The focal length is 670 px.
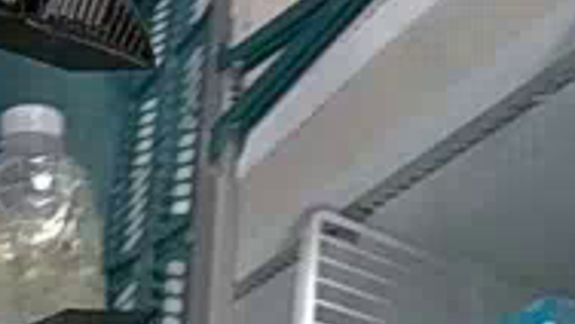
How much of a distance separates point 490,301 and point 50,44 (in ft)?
1.643

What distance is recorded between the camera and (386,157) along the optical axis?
43.8 centimetres

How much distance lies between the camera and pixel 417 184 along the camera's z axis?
46.2 centimetres

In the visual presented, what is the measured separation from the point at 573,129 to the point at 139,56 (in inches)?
12.11

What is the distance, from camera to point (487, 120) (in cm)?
40.0

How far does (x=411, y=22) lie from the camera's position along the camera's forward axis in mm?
348

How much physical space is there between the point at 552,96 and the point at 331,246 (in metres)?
0.192

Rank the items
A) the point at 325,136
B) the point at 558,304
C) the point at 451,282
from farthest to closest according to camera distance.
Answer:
the point at 451,282 > the point at 325,136 > the point at 558,304

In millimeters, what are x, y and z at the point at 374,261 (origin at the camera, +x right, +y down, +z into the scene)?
(68, 77, 507)

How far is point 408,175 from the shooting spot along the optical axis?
1.488ft

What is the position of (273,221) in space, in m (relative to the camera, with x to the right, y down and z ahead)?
(-0.009, 0.046, 0.516)

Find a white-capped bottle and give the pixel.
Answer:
(35, 227)

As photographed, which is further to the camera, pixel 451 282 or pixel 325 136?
pixel 451 282

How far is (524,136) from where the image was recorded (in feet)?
1.334

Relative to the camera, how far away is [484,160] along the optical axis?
1.412 feet

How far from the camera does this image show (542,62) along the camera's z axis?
35.6 centimetres

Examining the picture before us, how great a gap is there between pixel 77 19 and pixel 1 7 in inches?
0.82

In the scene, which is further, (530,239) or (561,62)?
(530,239)
